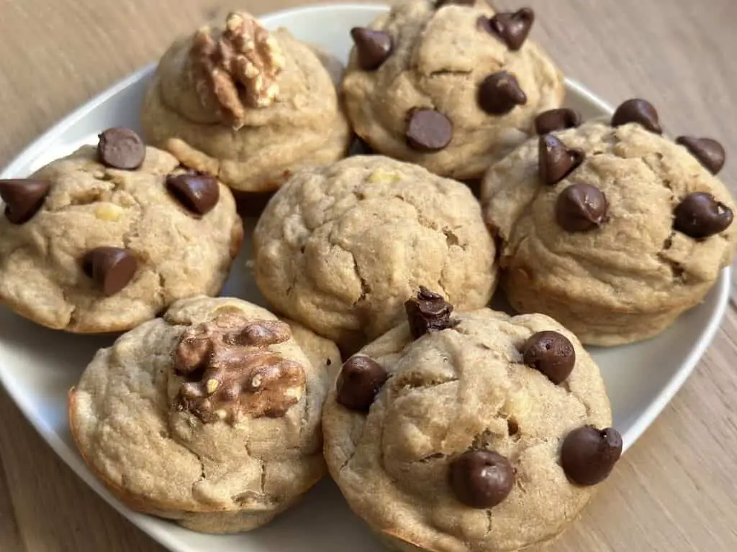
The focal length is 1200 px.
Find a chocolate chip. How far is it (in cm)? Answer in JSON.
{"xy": [481, 479], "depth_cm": 22.2}
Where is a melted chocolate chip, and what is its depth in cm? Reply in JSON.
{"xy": [590, 454], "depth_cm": 23.1}
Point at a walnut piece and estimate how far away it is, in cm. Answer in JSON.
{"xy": [236, 370], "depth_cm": 24.0}
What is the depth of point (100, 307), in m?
0.26
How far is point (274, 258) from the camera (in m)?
0.27
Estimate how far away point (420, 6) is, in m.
0.31
